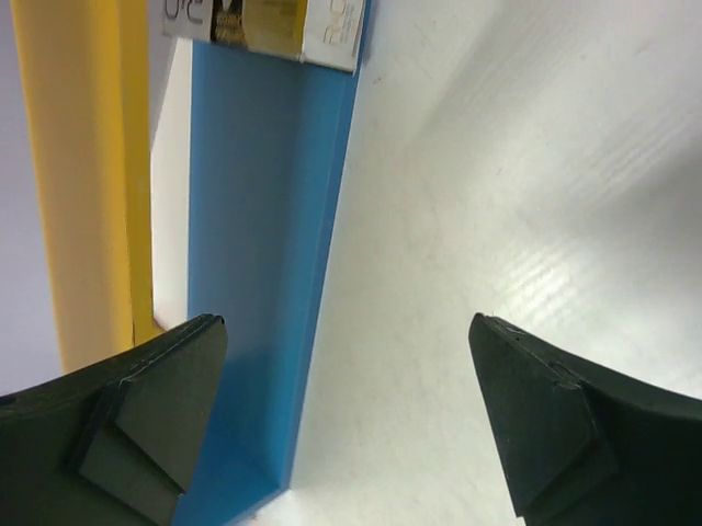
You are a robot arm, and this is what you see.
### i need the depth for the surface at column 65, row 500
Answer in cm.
Around 7.0 cm.

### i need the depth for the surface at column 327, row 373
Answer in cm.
Around 35.2 cm.

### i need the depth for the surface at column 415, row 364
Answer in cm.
Around 28.3 cm.

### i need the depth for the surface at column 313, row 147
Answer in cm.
Around 30.9 cm.

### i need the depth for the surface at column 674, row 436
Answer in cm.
Around 5.7 cm.

